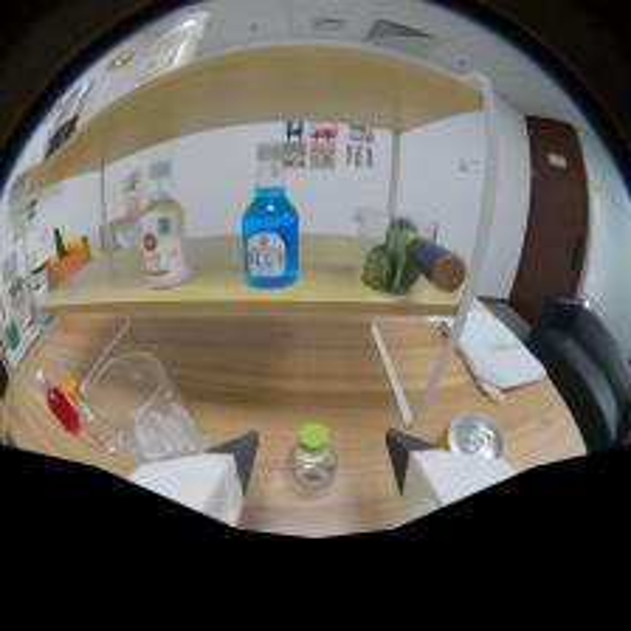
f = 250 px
Tell me the distance from the viewpoint to point (350, 285).
a: 3.4 in b: 7.0 in
Answer: b
I need to know: is point (260, 423) nearer the camera than the desk at (269, 378) is?
a: Yes b: No
Answer: a
Guess how far point (353, 204) is from the lens.
a: 70.0 in b: 162.1 in c: 106.5 in
Answer: a
For this image, determine the depth of point (198, 145).
a: 28.2 in b: 56.0 in c: 39.8 in
Answer: b
What depth would a depth sensor at the camera report for point (164, 195)?
a: 5.5 in b: 2.2 in c: 3.5 in
Answer: a
Estimate depth: point (221, 164).
a: 121.0 in b: 60.7 in
Answer: b
How far off is point (361, 153) from whoever took this picture?
a: 15.9 in b: 61.5 in c: 31.2 in
Answer: b
Next, the distance between point (350, 285) and the desk at (269, 378).
a: 7.4 in b: 4.0 in
Answer: a
